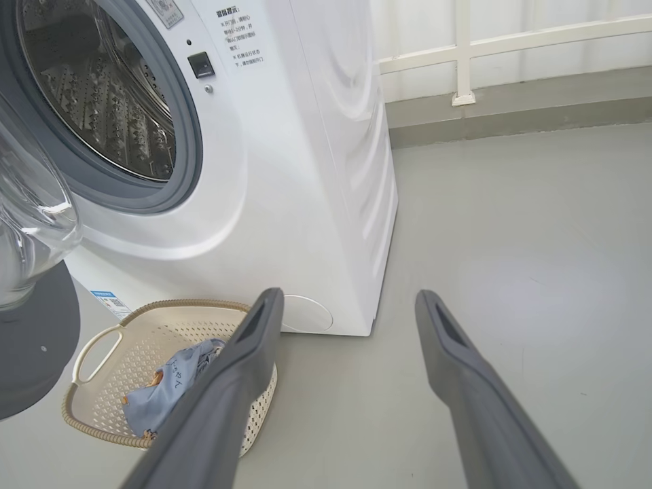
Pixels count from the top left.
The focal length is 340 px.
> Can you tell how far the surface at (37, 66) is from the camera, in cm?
47.0cm.
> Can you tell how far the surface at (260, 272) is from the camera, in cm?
50.1cm.
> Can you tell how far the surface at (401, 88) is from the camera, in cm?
115.2cm.
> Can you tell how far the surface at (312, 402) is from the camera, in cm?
51.4cm.
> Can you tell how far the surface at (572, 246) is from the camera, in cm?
60.5cm.
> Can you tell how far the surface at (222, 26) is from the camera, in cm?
28.3cm.
